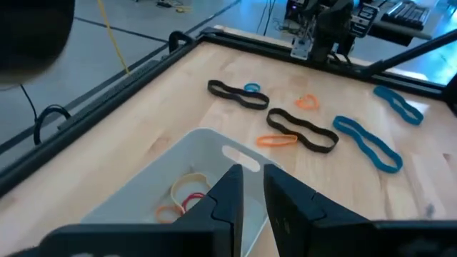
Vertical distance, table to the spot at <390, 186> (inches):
0.0
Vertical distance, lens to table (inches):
11.1
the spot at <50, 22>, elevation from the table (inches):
9.0
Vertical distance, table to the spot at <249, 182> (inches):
1.0
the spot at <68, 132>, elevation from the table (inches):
0.6
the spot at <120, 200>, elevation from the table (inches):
2.5
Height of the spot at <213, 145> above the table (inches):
2.3
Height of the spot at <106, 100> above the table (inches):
0.6
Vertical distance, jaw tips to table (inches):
7.7
